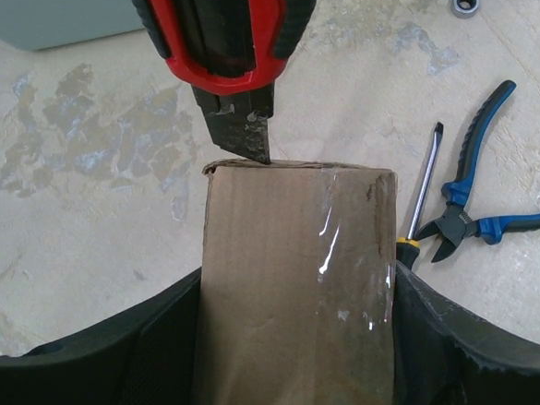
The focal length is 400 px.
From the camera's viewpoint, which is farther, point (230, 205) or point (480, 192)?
point (480, 192)

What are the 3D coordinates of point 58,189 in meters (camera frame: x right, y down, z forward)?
(-0.173, -0.011, 0.352)

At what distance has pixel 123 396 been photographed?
7.7 centimetres

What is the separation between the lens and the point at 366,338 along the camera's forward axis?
4.76 inches

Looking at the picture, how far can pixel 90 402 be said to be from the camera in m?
0.065

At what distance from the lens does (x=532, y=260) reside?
0.270m

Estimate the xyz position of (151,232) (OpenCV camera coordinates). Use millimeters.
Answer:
(-92, 24, 330)

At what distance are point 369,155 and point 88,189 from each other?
0.763ft

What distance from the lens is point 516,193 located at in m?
0.281

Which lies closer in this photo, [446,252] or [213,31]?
[213,31]

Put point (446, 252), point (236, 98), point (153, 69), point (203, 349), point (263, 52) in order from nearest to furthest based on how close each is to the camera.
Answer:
1. point (263, 52)
2. point (236, 98)
3. point (203, 349)
4. point (446, 252)
5. point (153, 69)

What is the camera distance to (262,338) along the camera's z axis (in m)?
0.121

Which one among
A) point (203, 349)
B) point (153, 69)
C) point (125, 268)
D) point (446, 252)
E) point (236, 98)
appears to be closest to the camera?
point (236, 98)

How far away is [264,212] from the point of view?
130mm

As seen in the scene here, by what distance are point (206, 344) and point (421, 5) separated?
1.078 ft

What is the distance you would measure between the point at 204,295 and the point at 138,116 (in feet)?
0.856

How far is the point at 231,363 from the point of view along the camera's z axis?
0.402 feet

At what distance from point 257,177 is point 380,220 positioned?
0.044 meters

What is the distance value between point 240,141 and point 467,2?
0.303 meters

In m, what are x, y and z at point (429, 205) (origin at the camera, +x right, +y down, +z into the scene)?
(0.123, 0.002, 0.292)

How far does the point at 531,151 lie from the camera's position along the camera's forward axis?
285mm

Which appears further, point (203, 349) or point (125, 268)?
point (125, 268)

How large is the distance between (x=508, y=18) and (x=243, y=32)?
12.98 inches
